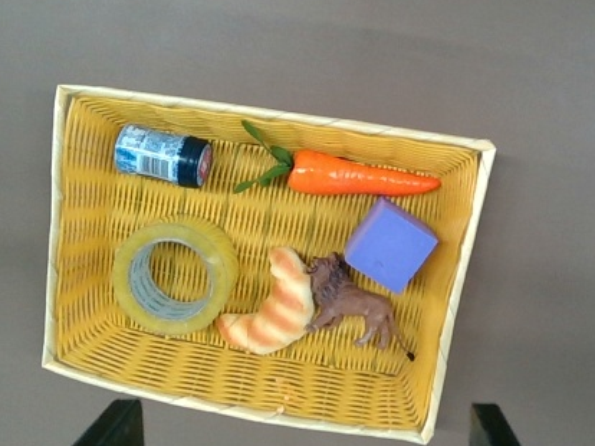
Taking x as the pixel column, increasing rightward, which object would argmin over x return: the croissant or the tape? The tape
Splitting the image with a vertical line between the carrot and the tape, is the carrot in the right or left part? Right
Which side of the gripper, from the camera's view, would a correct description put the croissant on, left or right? Left
